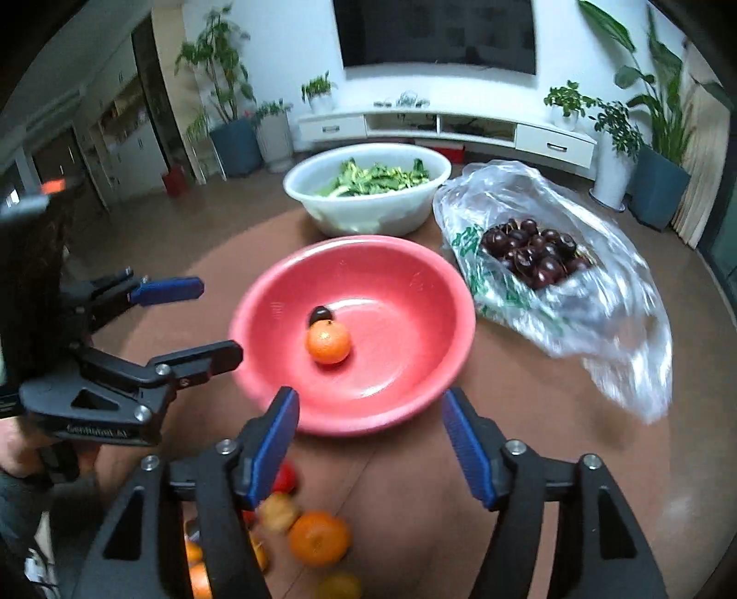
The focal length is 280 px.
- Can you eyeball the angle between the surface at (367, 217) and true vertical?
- 15 deg
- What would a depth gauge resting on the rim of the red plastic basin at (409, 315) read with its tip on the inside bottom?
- 0.06 m
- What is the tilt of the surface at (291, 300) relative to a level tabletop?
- 65 deg
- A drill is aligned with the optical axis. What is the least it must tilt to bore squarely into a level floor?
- 44 deg
